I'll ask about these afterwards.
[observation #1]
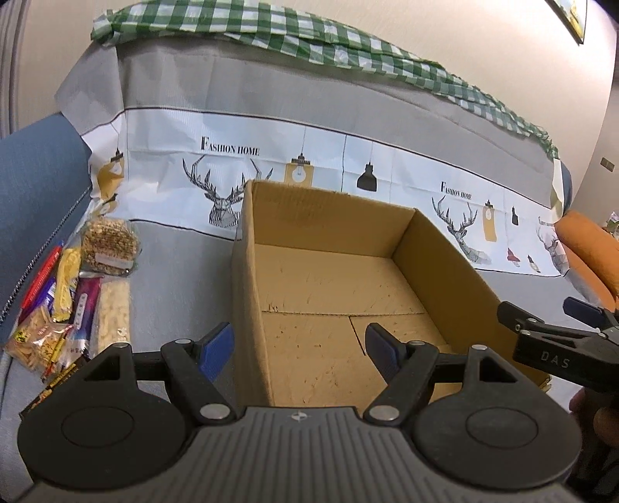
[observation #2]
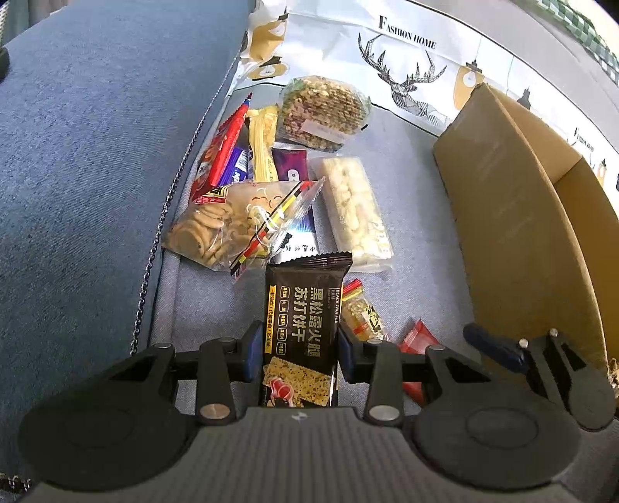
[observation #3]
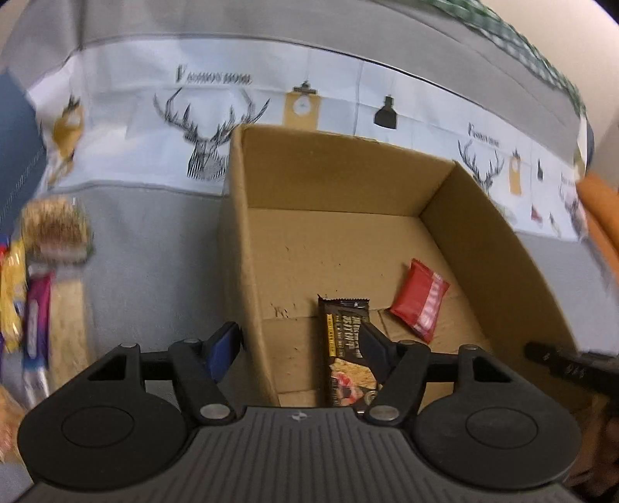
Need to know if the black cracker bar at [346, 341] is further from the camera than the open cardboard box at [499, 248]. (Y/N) N.
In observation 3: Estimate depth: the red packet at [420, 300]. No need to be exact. 28 centimetres.
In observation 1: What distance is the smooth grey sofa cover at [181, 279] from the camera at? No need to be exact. 36 centimetres.
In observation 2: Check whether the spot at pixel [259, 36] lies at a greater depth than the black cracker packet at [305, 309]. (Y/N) Y.
